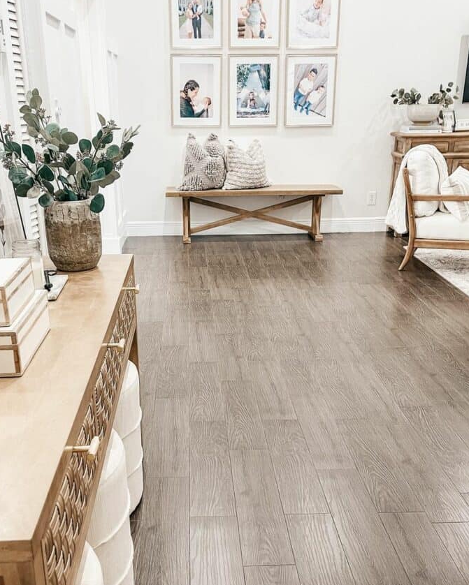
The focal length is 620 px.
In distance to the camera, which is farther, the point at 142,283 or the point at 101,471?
the point at 142,283

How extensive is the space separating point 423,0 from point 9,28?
4.68 metres

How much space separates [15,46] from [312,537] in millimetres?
2052

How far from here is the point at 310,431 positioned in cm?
249

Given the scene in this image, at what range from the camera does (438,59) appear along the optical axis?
5.91 m

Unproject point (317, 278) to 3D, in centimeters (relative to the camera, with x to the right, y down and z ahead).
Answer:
(62, -10, 467)

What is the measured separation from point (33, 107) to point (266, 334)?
214cm

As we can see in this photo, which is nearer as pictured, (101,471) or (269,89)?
(101,471)

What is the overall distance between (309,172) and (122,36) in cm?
213

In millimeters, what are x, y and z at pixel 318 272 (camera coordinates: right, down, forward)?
(650, -153, 4838)

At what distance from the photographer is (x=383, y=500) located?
205 centimetres

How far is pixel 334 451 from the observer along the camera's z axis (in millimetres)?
2343

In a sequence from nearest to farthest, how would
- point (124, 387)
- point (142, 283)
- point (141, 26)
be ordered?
1. point (124, 387)
2. point (142, 283)
3. point (141, 26)

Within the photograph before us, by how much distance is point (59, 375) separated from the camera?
119cm

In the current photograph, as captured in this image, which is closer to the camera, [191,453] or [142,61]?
[191,453]

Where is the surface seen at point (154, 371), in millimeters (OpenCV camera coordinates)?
(-396, 391, 3023)

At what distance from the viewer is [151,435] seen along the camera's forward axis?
2.44m

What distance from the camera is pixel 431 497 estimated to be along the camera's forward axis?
207cm

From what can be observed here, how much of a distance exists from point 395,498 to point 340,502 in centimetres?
19

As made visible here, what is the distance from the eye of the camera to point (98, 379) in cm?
131

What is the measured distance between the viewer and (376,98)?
5969 millimetres

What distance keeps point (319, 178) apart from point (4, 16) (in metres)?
4.28

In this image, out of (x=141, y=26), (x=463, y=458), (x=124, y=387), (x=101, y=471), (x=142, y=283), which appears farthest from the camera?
(x=141, y=26)
